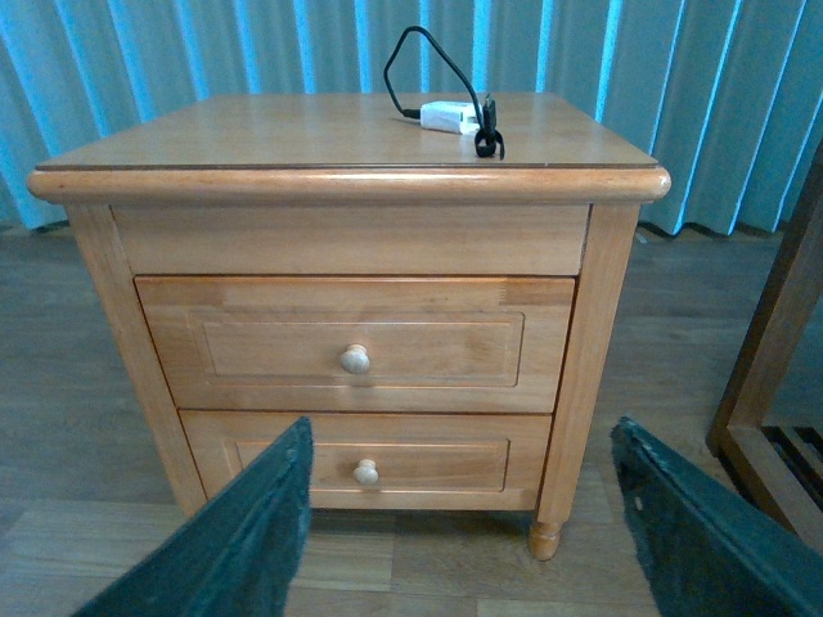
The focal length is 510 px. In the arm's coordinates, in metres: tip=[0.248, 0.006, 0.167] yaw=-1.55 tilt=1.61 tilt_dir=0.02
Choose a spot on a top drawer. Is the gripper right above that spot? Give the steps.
Top drawer: at (354, 341)
Going straight down, the gripper lands: below the picture
Error right in the picture ≈ -0.065 m
Error up in the picture ≈ 0.321 m
Picture right, in the arm's axes = (cos(yaw), sin(yaw)) = (cos(-1.55), sin(-1.55)) = (0.021, -1.000)
Picture up, in the arm's axes = (-sin(yaw), cos(yaw)) = (1.000, 0.021)
Move = error right · picture right + error up · picture up = -0.065 · (0.021, -1.000) + 0.321 · (1.000, 0.021) = (0.320, 0.072) m
Goal = tip + move = (0.248, 0.006) + (0.320, 0.072) = (0.568, 0.078) m
Length of the move = √(0.320² + 0.072²) = 0.328 m
Lined up (within 0.02 m)? 0.328 ≥ 0.02, so no
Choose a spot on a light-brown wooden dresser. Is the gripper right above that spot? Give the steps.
Light-brown wooden dresser: at (349, 256)
Going straight down, the gripper lands: below the picture
Error right in the picture ≈ -0.062 m
Error up in the picture ≈ 0.319 m
Picture right, in the arm's axes = (cos(yaw), sin(yaw)) = (cos(-1.55), sin(-1.55)) = (0.021, -1.000)
Picture up, in the arm's axes = (-sin(yaw), cos(yaw)) = (1.000, 0.021)
Move = error right · picture right + error up · picture up = -0.062 · (0.021, -1.000) + 0.319 · (1.000, 0.021) = (0.318, 0.069) m
Goal = tip + move = (0.248, 0.006) + (0.318, 0.069) = (0.566, 0.075) m
Length of the move = √(0.318² + 0.069²) = 0.325 m
Lined up (within 0.02 m)? 0.325 ≥ 0.02, so no
